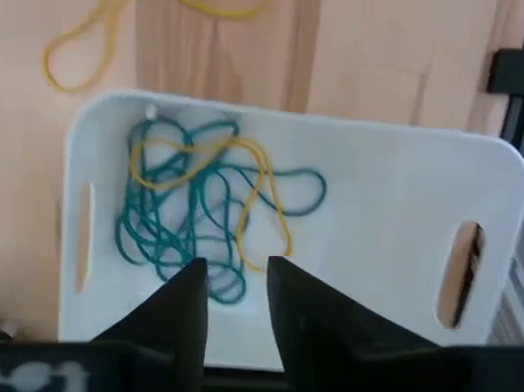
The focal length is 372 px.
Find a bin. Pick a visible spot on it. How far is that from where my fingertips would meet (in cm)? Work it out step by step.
Where the fingertips would meet: pixel (241, 274), depth ≈ 11.0 cm
Bin: pixel (388, 196), depth ≈ 23.8 cm
Ahead = object depth - fingertip depth = 23.8 - 11.0 = 12.8 cm
Right of the fingertips ≈ 10.7 cm
Down from the fingertips ≈ -2.8 cm
Total distance = √(ahead² + right² + down²) = √(12.8² + 10.7² + (-2.8)²) = 16.9 cm
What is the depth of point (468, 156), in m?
0.168
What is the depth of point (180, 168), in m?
0.228
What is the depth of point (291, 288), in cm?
8.5
